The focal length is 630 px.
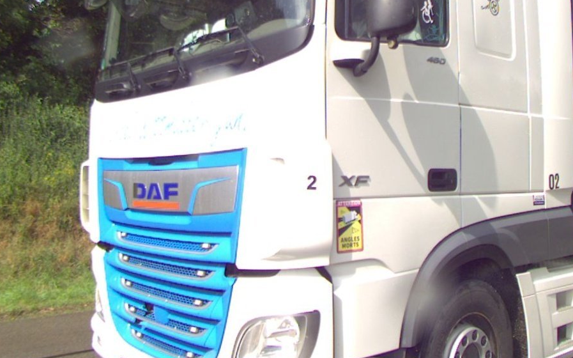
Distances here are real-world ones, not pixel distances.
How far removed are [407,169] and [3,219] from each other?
30.9 feet

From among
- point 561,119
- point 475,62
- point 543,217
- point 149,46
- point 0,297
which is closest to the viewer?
point 475,62

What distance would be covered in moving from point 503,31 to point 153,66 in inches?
91.3

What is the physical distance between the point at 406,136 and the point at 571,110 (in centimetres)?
176

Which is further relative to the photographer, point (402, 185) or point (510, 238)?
point (510, 238)

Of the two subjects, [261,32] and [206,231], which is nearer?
[261,32]

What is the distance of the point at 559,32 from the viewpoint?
4.35 meters

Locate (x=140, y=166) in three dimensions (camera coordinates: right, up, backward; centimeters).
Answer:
(-103, 9, -450)

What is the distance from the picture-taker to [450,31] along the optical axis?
3.56 m

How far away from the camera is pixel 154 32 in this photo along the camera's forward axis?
4.81m

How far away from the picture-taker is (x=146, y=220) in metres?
4.45

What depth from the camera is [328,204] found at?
9.92 ft

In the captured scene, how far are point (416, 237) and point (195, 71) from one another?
1666 millimetres

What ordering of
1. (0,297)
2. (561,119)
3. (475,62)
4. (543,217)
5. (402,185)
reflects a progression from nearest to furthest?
1. (402,185)
2. (475,62)
3. (543,217)
4. (561,119)
5. (0,297)

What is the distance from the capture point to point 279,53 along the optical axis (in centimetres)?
326

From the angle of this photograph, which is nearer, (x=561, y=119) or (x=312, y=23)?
(x=312, y=23)

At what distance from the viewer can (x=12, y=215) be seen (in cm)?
1112

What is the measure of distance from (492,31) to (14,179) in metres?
9.98

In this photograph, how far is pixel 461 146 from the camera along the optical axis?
363 cm

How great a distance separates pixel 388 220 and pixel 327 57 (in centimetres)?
85

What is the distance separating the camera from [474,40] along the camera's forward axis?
3723 mm

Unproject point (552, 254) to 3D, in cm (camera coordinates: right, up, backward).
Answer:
(179, -48, -425)

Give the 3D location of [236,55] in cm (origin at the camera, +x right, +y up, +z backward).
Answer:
(-29, 68, -365)
